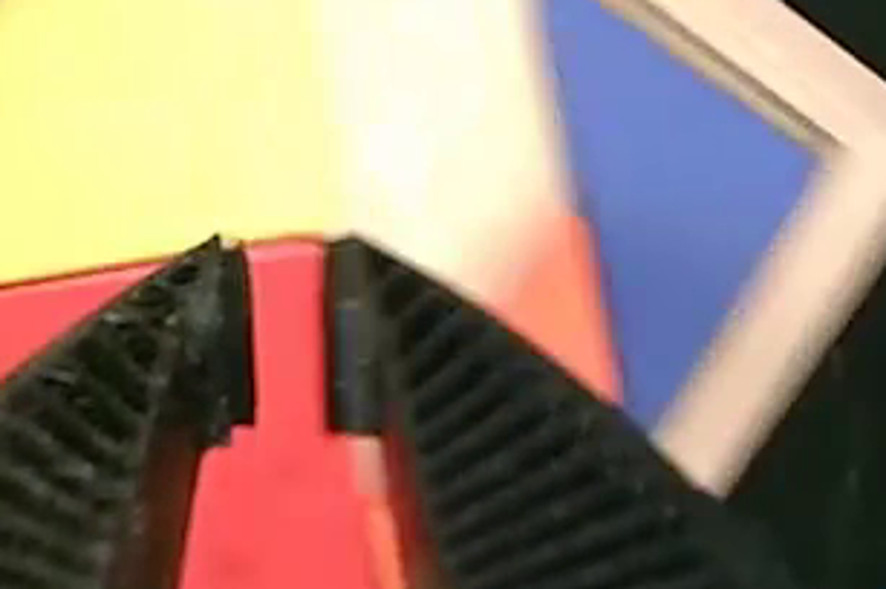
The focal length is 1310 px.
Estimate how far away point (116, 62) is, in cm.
16.9
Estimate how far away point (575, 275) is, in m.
0.18
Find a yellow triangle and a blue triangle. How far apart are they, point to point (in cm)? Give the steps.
Yellow triangle: at (128, 108), depth ~ 17.0 cm
Blue triangle: at (688, 174), depth ~ 18.0 cm
Difference across the image ~ 7.6 cm
Depth difference = 18.0 - 17.0 = 1.0 cm
Distance = sqrt(difference across the image**2 + depth difference**2) = sqrt(7.6**2 + 1.0**2) = 7.7 cm
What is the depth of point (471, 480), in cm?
9.6
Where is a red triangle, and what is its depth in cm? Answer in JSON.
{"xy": [275, 558], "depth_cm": 17.2}
